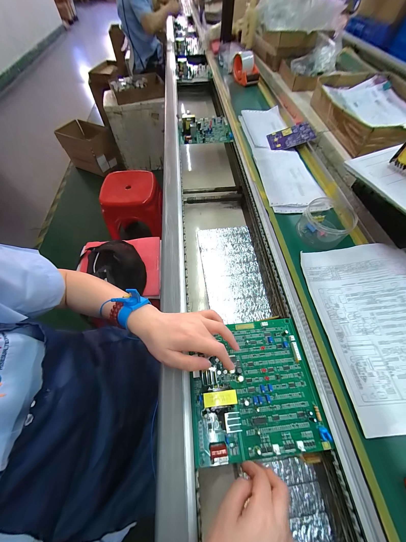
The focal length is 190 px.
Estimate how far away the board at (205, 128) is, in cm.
65.8
